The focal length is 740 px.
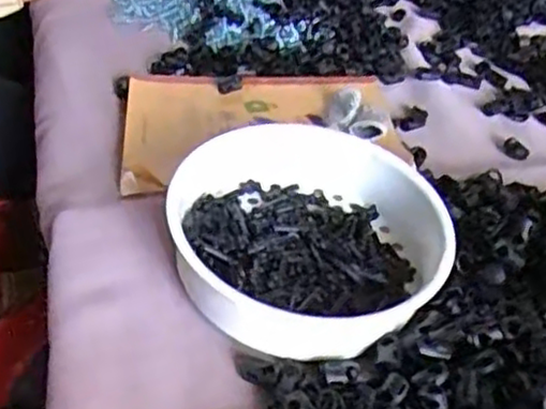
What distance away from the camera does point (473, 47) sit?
0.694 m

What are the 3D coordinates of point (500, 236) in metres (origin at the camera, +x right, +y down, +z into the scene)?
(0.139, 0.019, 0.460)

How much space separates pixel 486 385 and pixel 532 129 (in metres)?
0.305

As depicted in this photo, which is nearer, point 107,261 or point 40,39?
point 107,261

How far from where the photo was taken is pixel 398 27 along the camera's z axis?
2.325 feet

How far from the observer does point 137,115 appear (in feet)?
1.880

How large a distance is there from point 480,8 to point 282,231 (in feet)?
1.312

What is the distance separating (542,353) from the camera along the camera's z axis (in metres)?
0.379

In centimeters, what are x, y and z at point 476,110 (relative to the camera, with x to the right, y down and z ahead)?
(17.0, -7.8, 62.7)

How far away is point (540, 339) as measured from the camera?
0.387 meters

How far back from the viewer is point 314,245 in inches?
17.80

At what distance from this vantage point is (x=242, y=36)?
2.150ft

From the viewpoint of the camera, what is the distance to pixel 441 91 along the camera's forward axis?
2.102 feet

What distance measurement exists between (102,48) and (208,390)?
1.253ft

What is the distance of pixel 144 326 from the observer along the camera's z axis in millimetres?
415

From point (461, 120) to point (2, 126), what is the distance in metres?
0.502

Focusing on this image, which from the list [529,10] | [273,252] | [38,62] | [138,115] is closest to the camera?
[273,252]

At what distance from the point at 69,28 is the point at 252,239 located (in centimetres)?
35.7

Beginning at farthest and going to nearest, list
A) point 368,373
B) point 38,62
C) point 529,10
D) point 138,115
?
point 529,10, point 38,62, point 138,115, point 368,373

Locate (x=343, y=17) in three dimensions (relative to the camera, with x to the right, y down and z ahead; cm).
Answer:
(6.6, -17.5, 69.6)

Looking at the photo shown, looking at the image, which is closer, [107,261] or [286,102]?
[107,261]

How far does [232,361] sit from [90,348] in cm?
7.8

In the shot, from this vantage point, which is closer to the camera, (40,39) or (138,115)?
(138,115)
